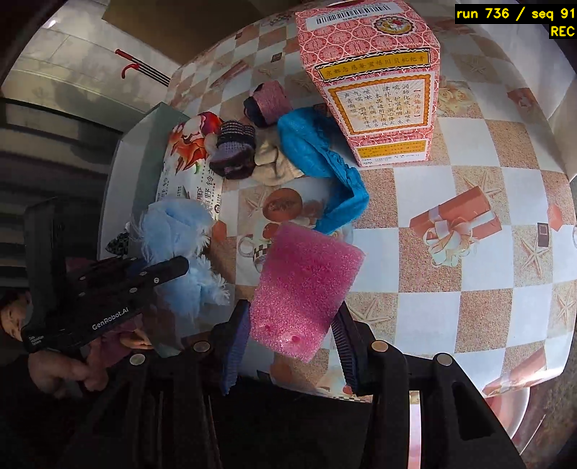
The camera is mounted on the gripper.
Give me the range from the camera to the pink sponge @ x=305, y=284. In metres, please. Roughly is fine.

about 0.11 m

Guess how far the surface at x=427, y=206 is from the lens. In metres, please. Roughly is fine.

about 0.19 m

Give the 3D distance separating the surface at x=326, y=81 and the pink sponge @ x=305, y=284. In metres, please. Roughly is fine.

about 0.11 m

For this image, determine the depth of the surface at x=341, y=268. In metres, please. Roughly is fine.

about 0.10 m

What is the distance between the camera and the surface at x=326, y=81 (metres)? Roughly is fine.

about 0.10 m

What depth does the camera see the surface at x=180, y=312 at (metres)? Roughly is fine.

about 0.20 m

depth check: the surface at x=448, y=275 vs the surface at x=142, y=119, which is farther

the surface at x=142, y=119

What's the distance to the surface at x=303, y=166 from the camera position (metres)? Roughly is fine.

about 0.21 m

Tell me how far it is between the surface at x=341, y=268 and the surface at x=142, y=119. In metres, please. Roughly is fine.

about 0.45 m

